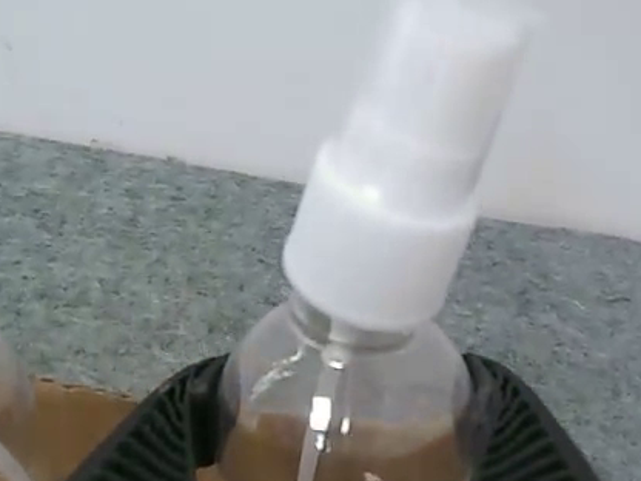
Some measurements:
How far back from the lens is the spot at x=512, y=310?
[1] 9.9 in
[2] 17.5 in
1
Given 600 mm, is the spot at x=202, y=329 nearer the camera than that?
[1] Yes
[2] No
1
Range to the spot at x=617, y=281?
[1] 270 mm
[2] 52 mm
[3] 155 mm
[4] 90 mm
1
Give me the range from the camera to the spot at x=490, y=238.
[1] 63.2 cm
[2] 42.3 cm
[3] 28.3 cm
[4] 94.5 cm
3
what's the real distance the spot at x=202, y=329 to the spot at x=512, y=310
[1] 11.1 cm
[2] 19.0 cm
1
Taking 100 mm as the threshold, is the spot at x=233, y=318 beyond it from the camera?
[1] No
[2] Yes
2
